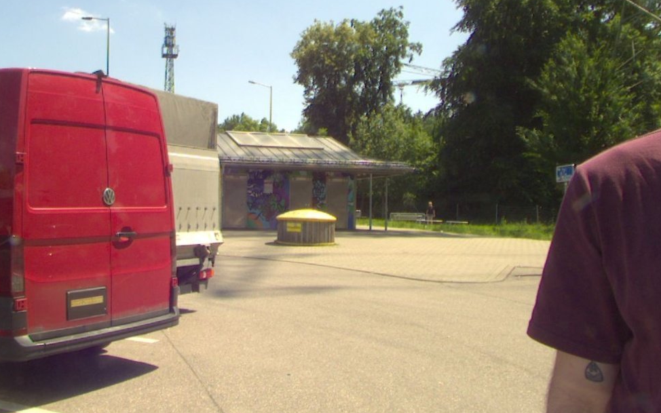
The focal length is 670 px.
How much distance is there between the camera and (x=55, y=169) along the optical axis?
4853 mm

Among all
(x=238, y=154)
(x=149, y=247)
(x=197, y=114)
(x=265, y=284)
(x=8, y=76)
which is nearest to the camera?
(x=8, y=76)

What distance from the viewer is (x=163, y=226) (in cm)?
594

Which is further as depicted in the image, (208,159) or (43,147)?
(208,159)

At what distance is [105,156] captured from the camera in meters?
5.30

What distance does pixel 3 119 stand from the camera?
15.3ft

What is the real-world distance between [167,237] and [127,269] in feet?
2.01

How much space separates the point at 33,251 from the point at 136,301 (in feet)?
3.72

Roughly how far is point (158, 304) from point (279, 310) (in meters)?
3.88

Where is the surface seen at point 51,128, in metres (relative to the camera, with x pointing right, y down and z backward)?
(-2.14, -0.58, -4.85)

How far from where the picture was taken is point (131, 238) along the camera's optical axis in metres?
5.54

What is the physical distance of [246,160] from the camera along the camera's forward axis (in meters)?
27.5

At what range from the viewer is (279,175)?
29783 mm

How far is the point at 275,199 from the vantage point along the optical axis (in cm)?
2971

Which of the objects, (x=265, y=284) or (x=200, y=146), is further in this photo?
(x=265, y=284)

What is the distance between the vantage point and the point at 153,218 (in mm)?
5817

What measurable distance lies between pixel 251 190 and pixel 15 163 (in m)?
24.7

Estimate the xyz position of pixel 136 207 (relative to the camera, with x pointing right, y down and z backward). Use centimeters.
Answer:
(-169, 0, -560)

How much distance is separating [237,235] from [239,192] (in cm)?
474

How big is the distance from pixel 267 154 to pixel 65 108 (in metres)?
24.2

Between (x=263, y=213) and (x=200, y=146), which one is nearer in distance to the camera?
(x=200, y=146)

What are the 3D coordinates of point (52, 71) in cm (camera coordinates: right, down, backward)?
(-216, -101, -489)

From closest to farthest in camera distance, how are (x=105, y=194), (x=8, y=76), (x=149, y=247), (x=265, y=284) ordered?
1. (x=8, y=76)
2. (x=105, y=194)
3. (x=149, y=247)
4. (x=265, y=284)
